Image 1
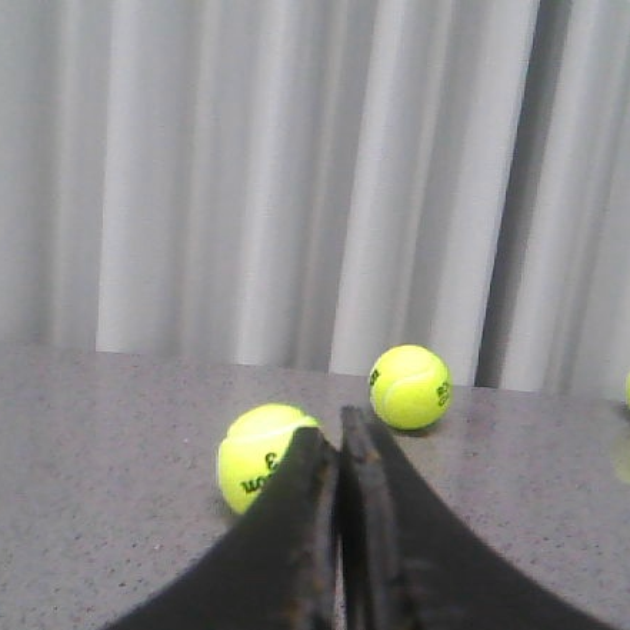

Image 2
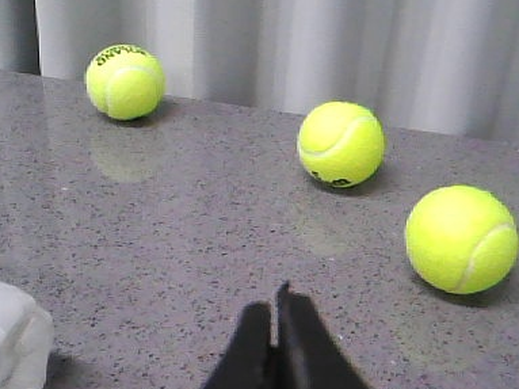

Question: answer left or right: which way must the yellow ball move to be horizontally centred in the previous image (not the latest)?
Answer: left

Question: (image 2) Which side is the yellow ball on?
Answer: right

